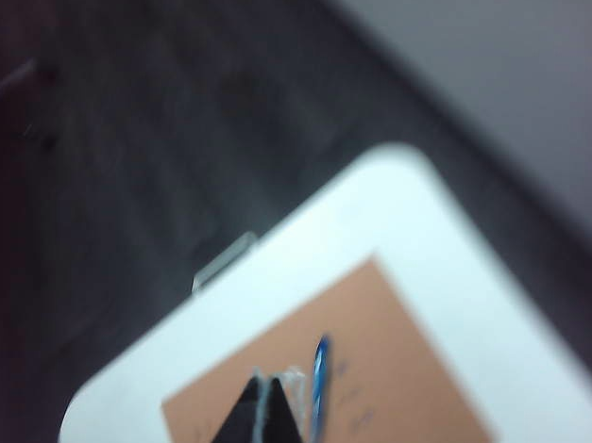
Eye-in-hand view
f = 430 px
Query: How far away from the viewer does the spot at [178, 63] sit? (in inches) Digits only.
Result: 69.2
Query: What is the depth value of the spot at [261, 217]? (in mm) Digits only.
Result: 1331
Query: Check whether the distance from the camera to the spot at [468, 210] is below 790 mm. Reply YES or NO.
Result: NO
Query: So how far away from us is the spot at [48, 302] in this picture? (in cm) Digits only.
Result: 151.8
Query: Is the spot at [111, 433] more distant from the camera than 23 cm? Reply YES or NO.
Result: YES
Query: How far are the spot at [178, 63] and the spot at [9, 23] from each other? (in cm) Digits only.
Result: 145.4
